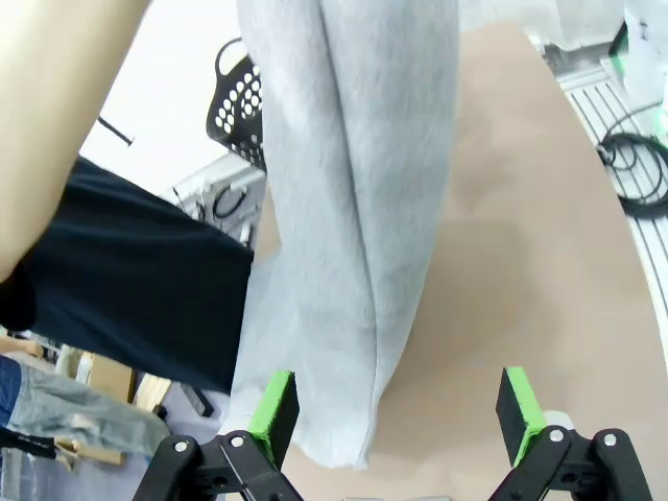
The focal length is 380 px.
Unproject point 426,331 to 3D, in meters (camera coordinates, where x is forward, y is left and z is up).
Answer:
(0.444, -0.113, -0.092)

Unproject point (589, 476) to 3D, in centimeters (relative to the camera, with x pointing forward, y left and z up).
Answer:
(7.1, -6.8, -5.9)

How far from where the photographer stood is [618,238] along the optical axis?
1.155 feet

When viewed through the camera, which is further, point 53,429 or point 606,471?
point 53,429

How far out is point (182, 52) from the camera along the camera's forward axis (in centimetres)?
158.6

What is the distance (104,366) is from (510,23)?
268.0 centimetres

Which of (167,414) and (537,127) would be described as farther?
(167,414)

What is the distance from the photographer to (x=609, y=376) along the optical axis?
0.990 ft

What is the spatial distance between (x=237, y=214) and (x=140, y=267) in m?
1.878

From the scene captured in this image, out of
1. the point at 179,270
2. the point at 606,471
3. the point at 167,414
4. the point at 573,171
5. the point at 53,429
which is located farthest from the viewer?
the point at 167,414

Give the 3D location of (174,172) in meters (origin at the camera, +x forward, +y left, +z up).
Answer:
(1.113, 0.508, 0.265)

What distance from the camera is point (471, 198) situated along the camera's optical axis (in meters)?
0.487

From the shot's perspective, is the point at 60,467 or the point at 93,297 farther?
the point at 60,467

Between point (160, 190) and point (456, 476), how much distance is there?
3.716 feet

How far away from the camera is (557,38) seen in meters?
1.407

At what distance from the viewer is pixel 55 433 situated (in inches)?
51.24

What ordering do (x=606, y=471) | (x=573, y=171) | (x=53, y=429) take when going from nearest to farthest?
1. (x=606, y=471)
2. (x=573, y=171)
3. (x=53, y=429)

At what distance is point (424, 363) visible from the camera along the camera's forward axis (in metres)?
0.426

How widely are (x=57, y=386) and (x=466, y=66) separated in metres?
1.912

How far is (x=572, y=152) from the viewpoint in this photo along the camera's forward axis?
1.400ft

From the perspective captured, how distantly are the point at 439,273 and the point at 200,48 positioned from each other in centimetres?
170.7

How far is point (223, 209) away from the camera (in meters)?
2.441

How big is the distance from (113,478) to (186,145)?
86.09 inches
